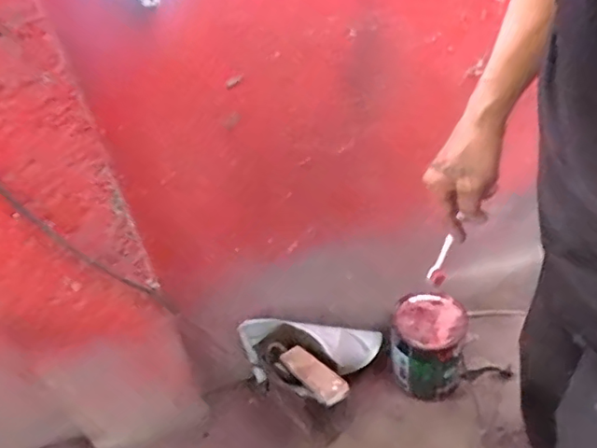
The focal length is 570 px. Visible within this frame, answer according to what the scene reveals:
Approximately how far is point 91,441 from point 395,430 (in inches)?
25.44

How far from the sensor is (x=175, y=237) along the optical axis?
0.952 metres

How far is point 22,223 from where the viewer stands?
78.0 cm

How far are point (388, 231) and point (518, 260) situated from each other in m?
0.349

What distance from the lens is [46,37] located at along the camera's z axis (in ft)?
2.203

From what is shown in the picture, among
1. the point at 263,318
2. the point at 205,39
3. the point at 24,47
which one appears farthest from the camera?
the point at 263,318

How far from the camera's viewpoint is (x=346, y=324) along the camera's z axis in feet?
4.114

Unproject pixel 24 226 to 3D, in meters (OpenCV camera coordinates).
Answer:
(-0.380, 0.003, 0.784)

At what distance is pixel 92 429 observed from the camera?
3.836 feet

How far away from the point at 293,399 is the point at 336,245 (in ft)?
1.239

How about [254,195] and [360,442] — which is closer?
[254,195]

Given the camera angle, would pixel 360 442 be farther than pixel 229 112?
Yes

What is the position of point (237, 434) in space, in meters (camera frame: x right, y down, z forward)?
(-0.142, 0.490, 1.317)

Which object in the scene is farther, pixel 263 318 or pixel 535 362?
pixel 263 318

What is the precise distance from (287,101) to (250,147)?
0.309ft

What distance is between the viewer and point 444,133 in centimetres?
99.6

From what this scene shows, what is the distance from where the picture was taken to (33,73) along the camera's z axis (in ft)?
2.184

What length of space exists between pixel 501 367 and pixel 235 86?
876 millimetres

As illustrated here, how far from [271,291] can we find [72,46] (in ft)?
1.969

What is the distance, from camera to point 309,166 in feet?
3.215

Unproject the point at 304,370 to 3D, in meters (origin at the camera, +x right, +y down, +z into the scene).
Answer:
(0.011, 0.273, 1.057)

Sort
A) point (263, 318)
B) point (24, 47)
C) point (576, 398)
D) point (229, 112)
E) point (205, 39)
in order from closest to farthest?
1. point (576, 398)
2. point (24, 47)
3. point (205, 39)
4. point (229, 112)
5. point (263, 318)

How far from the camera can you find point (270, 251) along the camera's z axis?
1080 mm
